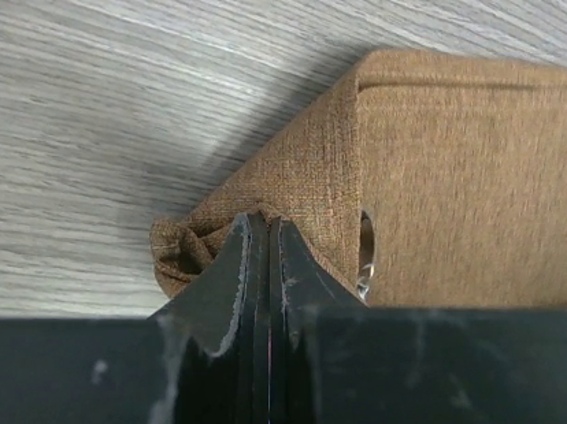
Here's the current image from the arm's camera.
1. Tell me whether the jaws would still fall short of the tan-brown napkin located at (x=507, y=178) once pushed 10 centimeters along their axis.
no
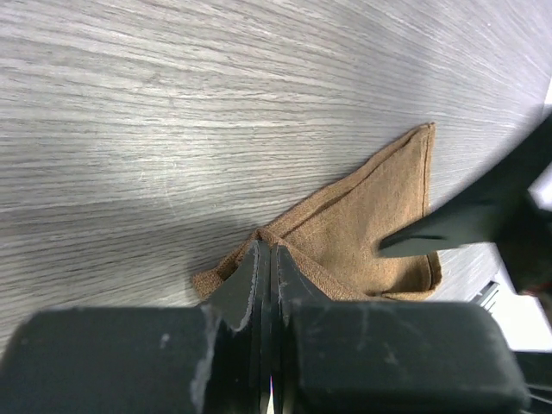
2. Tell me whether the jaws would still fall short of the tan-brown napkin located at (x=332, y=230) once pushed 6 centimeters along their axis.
no
